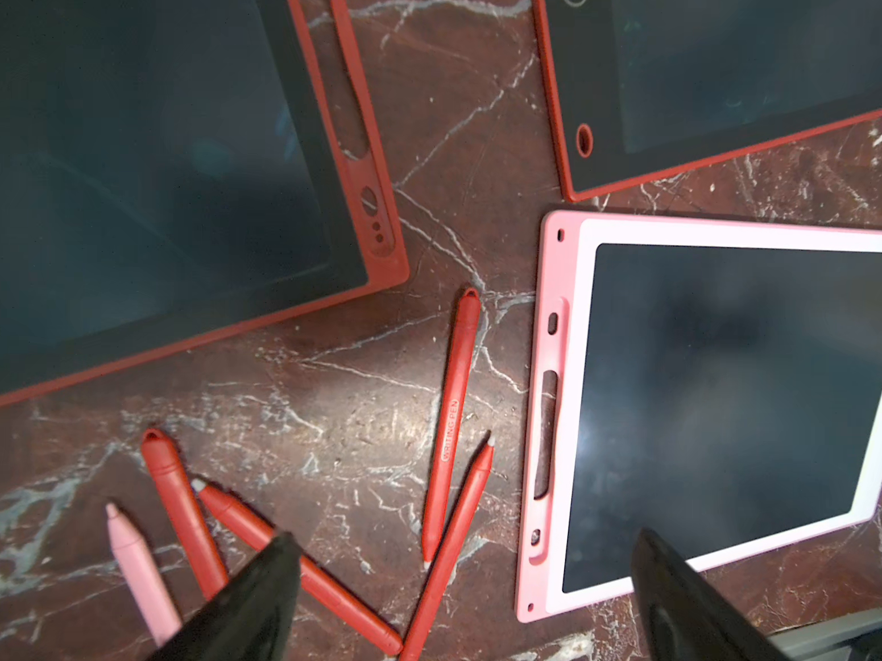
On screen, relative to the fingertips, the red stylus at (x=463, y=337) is higher.
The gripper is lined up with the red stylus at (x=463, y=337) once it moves 1 mm left and 17 mm up.
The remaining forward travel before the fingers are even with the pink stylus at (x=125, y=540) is 23 mm.
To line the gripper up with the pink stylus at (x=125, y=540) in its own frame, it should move 116 mm left and 31 mm down.
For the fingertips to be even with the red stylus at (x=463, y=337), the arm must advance 71 mm.
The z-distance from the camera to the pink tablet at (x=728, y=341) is 196 mm.
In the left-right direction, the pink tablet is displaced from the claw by 135 mm right.
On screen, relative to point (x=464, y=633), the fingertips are higher.
